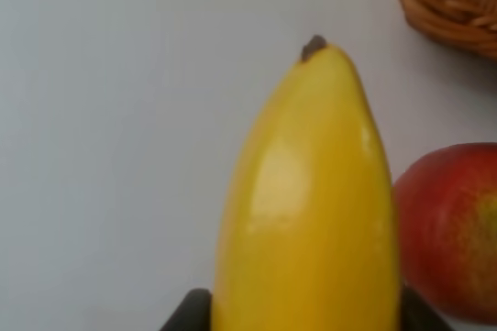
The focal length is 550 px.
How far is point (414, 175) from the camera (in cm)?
23.9
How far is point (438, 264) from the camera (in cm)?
21.8
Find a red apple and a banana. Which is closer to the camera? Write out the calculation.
Red apple: pixel (480, 226), depth ≈ 21.6 cm
Banana: pixel (304, 226), depth ≈ 8.0 cm
Depths: 8.0 < 21.6
Closer: banana
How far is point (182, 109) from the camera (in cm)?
25.5
